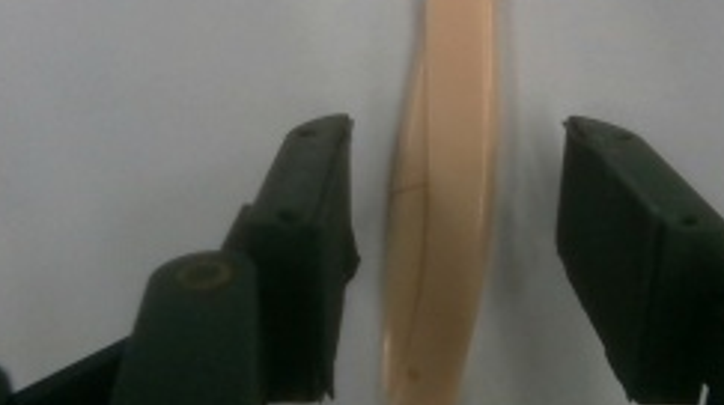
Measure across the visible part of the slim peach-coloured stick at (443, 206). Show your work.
Actual span ≈ 1.7 cm
Opposite edges: (388, 203), (492, 210)
Span in pixels = √((492 - 388)² + (210 - 203)²) = 104 px
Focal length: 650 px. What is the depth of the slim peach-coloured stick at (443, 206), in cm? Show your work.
Distance = focal length · actual span / span in pixels = 650 · 1.7 / 104 = 10.6 cm
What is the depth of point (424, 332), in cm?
10.5
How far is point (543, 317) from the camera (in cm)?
11.2
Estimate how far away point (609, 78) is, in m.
0.115
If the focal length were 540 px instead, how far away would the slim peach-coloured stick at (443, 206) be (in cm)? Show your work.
Distance = focal length · actual span / span in pixels = 540 · 1.7 / 104 = 8.8 cm
